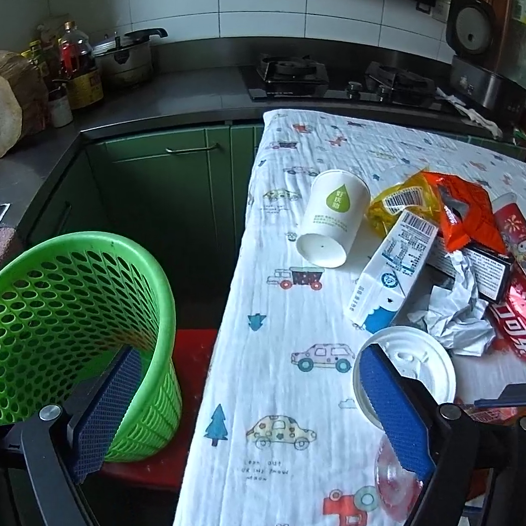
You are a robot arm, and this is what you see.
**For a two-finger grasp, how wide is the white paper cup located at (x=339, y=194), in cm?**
~5.5 cm.

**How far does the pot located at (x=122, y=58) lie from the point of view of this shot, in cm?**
~74.5 cm.

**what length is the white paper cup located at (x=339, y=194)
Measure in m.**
~0.104 m.

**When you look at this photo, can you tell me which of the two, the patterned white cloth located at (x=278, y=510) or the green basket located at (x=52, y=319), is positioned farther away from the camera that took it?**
The green basket.

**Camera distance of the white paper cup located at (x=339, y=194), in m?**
~0.293 m.

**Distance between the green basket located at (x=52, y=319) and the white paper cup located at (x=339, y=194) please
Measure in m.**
~0.407 m.

